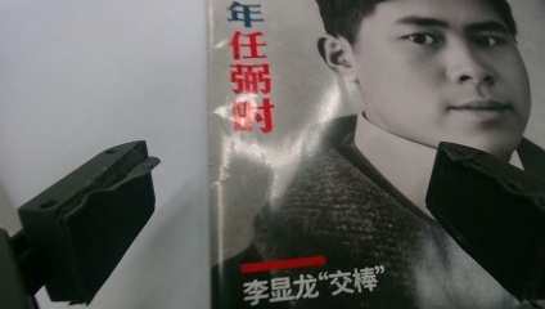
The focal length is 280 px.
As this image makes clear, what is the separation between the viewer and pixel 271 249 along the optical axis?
10.3cm

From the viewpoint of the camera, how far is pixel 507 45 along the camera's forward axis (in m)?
0.141

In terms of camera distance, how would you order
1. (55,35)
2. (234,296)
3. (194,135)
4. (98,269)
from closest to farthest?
(98,269) < (234,296) < (194,135) < (55,35)

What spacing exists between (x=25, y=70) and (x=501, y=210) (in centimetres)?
19.5

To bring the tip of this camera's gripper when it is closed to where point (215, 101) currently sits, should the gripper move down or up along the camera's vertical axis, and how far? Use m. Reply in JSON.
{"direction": "up", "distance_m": 0.026}

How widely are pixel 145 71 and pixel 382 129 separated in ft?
0.374

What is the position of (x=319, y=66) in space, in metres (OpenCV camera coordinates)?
(0.022, -0.042, 0.133)

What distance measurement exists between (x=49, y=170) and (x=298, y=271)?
0.360 feet

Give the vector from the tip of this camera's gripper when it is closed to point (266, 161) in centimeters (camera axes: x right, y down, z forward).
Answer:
(-1.2, 0.1, 0.4)

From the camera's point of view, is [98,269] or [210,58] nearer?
[98,269]

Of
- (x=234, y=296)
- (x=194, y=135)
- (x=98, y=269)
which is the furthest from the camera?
(x=194, y=135)

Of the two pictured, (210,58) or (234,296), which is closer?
(234,296)

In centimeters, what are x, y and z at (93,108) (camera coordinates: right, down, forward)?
(-8.2, -2.1, 12.7)

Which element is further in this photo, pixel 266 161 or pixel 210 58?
pixel 210 58

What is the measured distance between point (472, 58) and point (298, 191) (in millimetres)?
111

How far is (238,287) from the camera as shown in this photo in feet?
0.322

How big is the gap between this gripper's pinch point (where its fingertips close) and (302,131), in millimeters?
15

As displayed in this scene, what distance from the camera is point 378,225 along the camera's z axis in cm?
10.6

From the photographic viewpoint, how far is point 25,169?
4.56 inches

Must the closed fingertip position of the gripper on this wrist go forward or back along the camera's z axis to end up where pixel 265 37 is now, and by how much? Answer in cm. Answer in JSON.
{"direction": "forward", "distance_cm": 3.0}

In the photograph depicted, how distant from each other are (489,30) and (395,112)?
76 millimetres

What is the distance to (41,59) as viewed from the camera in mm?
137

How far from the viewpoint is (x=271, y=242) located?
4.08 inches

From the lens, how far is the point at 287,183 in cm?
11.2

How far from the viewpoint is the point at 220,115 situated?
124mm

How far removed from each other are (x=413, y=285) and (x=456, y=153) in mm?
52

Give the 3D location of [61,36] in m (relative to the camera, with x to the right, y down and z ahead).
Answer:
(-0.109, -0.061, 0.142)
